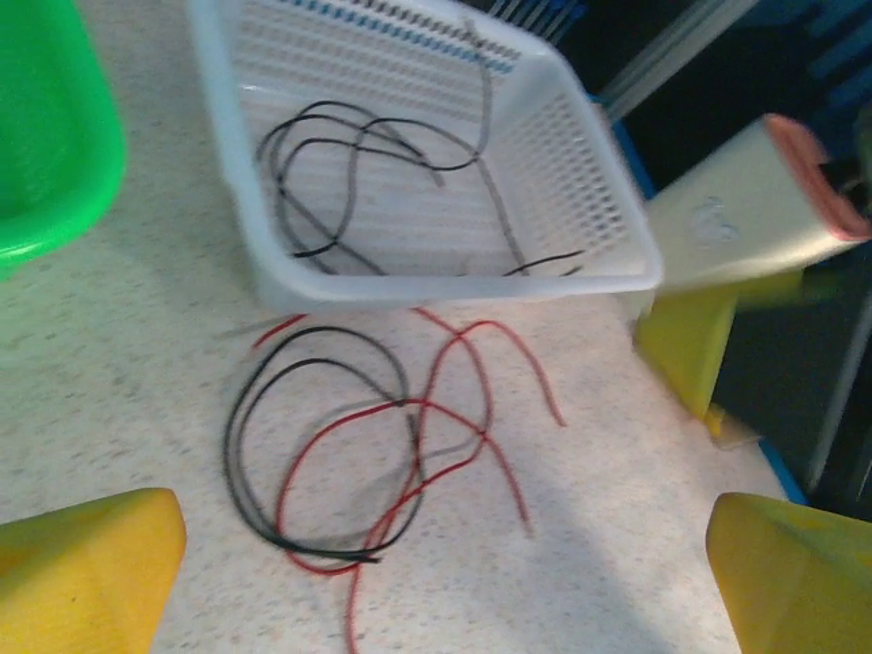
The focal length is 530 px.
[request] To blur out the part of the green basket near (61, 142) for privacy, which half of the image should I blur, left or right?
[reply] left
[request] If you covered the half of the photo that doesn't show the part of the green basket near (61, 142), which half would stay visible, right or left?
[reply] left
